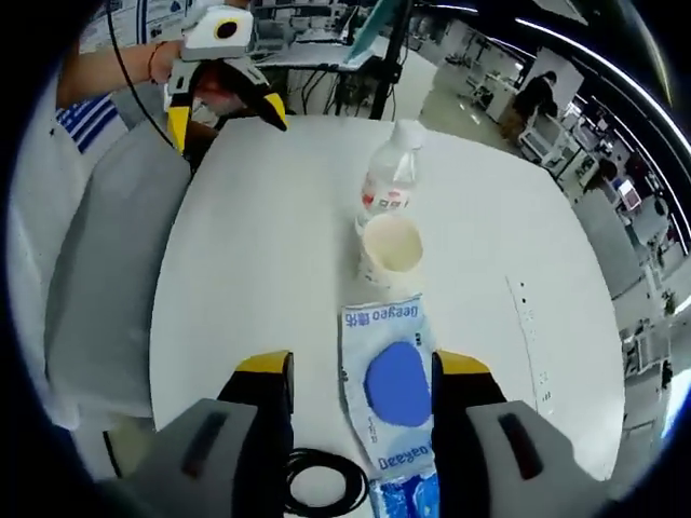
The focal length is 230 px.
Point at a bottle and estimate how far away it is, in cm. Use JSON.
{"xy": [392, 175], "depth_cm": 22.3}
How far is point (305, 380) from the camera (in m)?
0.219
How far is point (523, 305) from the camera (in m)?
0.318
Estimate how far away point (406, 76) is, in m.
1.468
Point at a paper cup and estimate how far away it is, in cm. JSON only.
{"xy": [392, 243], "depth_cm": 24.7}
